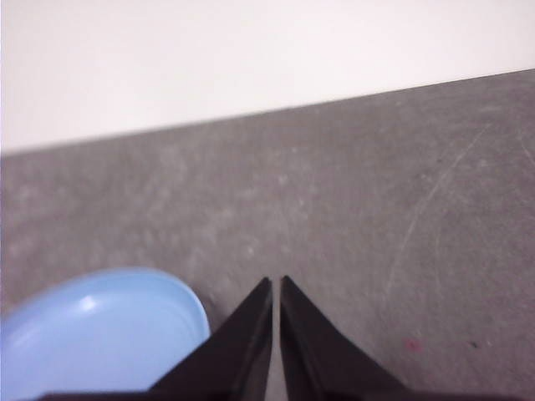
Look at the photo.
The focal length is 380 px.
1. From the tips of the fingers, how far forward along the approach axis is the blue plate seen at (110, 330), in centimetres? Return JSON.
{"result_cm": 13.7}
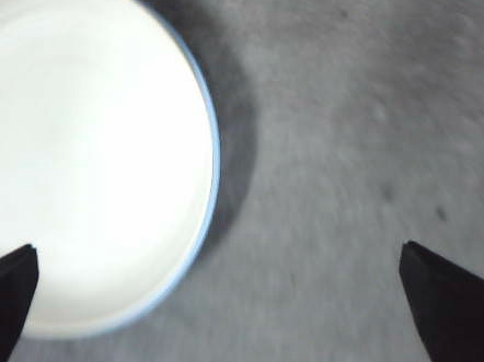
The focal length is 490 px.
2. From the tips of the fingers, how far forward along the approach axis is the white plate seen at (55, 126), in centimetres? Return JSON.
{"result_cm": 17.5}
